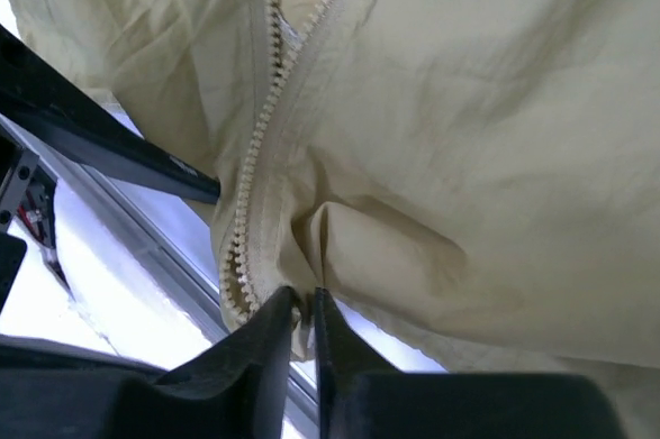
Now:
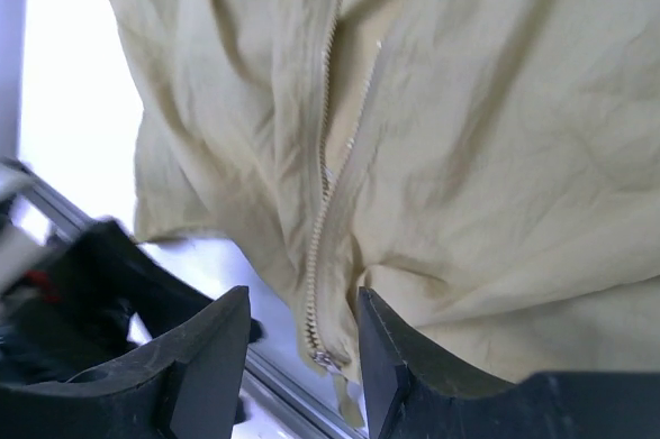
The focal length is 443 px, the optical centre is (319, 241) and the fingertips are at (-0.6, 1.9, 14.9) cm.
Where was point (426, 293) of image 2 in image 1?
[429, 271]
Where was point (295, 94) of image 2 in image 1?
out of view
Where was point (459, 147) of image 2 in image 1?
[549, 21]
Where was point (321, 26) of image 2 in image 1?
out of view
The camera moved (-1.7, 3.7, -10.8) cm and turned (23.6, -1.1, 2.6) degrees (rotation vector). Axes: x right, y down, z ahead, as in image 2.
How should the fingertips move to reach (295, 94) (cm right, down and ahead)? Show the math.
In image 1: out of view, so can't triangulate
Depth by eye ≈ 26.5 cm
Right of the camera = (x - centre x) × depth / focal length = (295 - 319) × 26.5 / 443 = -1.4 cm
Down from the camera = (y - centre y) × depth / focal length = (94 - 241) × 26.5 / 443 = -8.8 cm
From the fingertips = (right, down, depth) - fingertips = (-1.4, -8.8, 26.5) - (-0.6, 1.9, 14.9) = (-0.8, -10.7, 11.6) cm
Between the fingers? no
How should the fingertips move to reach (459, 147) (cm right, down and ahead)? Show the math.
In image 1: (549, 21)
Lens distortion: small
Corrected for the turn = (549, 21) rotated by (-23.6, 1.1, -2.6) degrees = (529, 209)
Parallax in x = 529 - 459 = 70 px
Pixels from centre = 529 - 319 = 210 px
Depth = (focal length × move right - pixels from centre × move ahead) / parallax = (443 × (-1.7) - 210 × (-10.8)) / 70 = (-753.1 - (-2268)) / 70 = 1514.9 / 70 = 21.6 cm
Right of the camera = (x - centre x) × depth / focal length = (459 - 319) × 21.6 / 443 = 6.8 cm
Down from the camera = (y - centre y) × depth / focal length = (147 - 241) × 21.6 / 443 = -4.6 cm
From the fingertips = (right, down, depth) - fingertips = (6.8, -4.6, 21.6) - (-0.6, 1.9, 14.9) = (7.4, -6.5, 6.7) cm
Between the fingers? no
